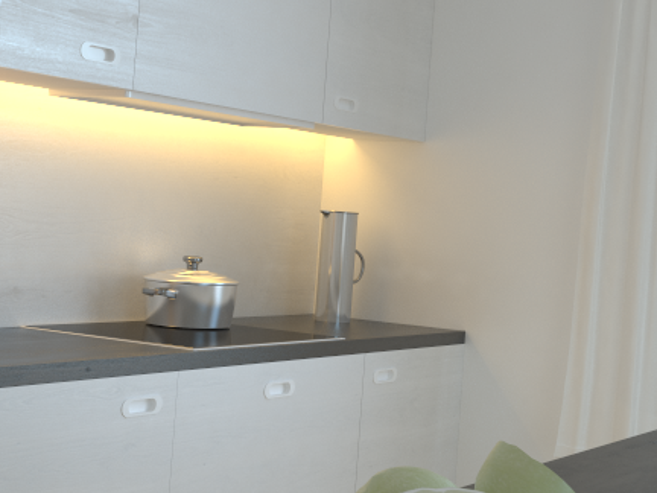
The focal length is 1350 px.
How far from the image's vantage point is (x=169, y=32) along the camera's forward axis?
332 cm

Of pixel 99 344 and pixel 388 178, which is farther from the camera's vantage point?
pixel 388 178

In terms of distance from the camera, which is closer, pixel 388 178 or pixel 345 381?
pixel 345 381

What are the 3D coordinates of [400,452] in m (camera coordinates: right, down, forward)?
(0.22, 0.61, 4.01)

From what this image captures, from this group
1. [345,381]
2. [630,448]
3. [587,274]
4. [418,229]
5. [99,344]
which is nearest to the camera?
[630,448]

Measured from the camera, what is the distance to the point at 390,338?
12.8 feet

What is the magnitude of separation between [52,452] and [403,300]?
1813 millimetres

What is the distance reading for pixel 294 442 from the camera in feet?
11.6

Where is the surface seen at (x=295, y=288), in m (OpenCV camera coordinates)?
(-0.11, 0.14, 4.53)

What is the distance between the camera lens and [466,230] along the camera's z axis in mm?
4305

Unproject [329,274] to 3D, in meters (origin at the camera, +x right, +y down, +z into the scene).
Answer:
(0.00, 0.09, 4.32)

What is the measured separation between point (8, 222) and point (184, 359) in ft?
2.14

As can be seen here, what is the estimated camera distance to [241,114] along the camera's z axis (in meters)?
3.62

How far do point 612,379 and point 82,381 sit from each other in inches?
67.4

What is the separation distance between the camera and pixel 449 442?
426 centimetres

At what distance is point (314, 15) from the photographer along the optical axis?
3825mm

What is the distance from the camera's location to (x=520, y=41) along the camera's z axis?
13.8ft

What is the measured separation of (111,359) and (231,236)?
1315mm

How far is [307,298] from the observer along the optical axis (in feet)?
15.1

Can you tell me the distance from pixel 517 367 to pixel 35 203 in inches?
61.8

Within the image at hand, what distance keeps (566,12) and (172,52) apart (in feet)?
4.57

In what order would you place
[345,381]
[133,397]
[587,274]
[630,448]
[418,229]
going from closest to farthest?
[630,448] < [133,397] < [345,381] < [587,274] < [418,229]

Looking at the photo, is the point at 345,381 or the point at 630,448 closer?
the point at 630,448
